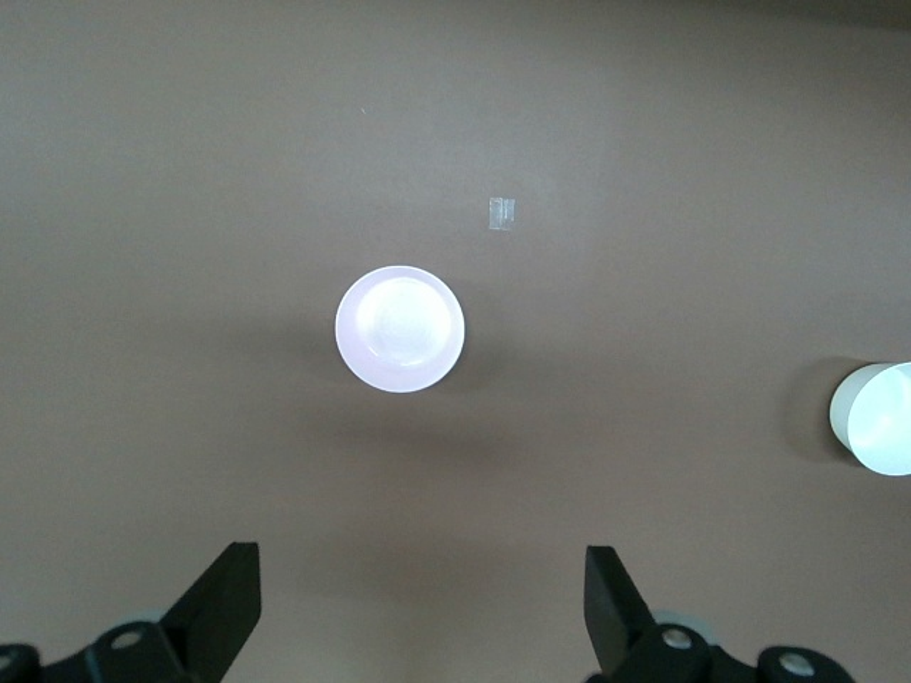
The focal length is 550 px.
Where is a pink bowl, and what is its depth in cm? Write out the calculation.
Pixel: (399, 327)
Endpoints: (335, 329), (464, 329)
Size in pixels = 464 − 335 = 129 px
Physical size ≈ 13.0 cm
Distance = focal length × physical size / size in pixels = 550 × 13.0 / 129 = 55.4 cm
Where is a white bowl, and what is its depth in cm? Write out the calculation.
Pixel: (877, 416)
Endpoints: (869, 364), (869, 468)
Size in pixels = 468 − 364 = 104 px
Physical size ≈ 10.7 cm
Distance = focal length × physical size / size in pixels = 550 × 10.7 / 104 = 56.6 cm
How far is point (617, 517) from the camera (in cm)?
61.6
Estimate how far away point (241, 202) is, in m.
0.55
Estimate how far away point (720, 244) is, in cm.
56.2
